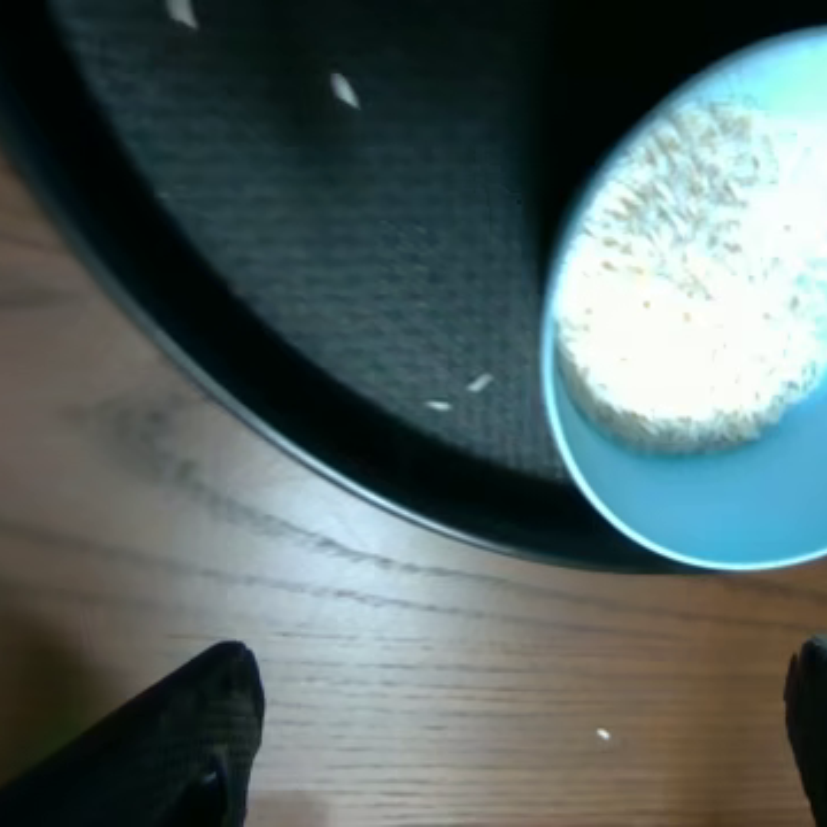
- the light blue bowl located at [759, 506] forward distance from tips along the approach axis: 101 mm
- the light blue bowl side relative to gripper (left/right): right
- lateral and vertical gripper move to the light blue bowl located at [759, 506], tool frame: right: 64 mm, down: 40 mm
